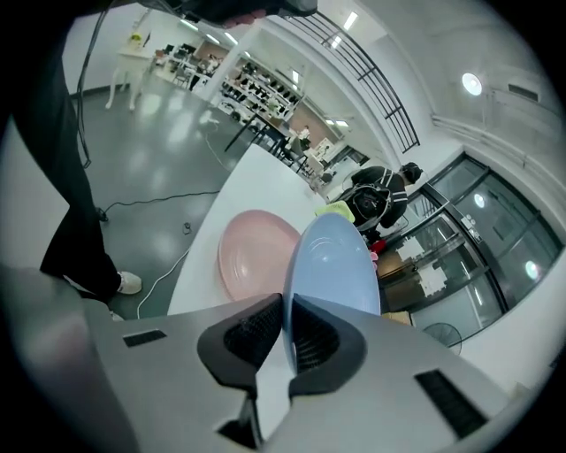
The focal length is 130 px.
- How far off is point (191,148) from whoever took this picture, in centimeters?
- The camera is 136.2 cm from point (191,148).
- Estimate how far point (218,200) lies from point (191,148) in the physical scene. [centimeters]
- About 180.8 cm.
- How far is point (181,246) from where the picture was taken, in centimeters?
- It's 80.6 cm away.
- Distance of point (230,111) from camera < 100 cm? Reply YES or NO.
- NO
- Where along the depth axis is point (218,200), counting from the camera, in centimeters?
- The camera is 29.1 cm from point (218,200).
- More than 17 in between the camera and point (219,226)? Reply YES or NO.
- NO
